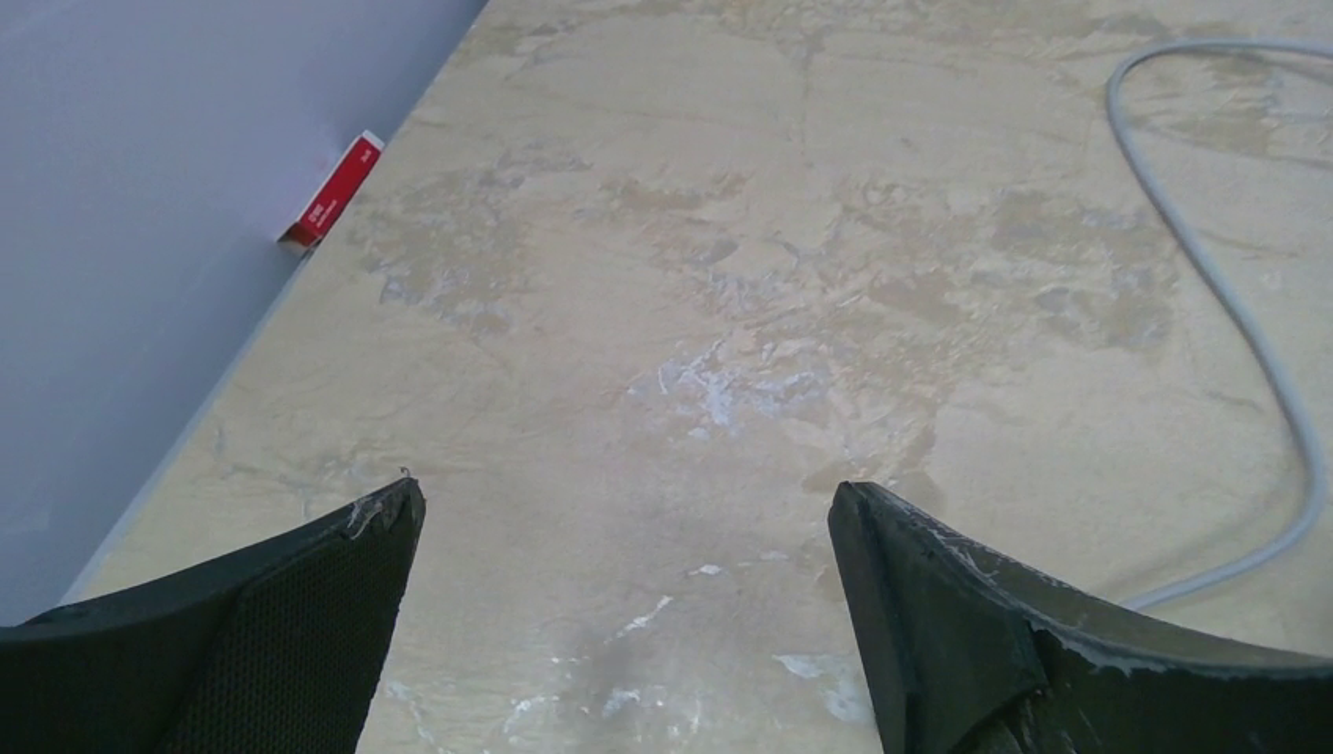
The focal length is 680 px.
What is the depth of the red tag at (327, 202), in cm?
39.6
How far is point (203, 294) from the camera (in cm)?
33.5
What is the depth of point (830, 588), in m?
0.225
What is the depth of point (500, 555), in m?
0.245
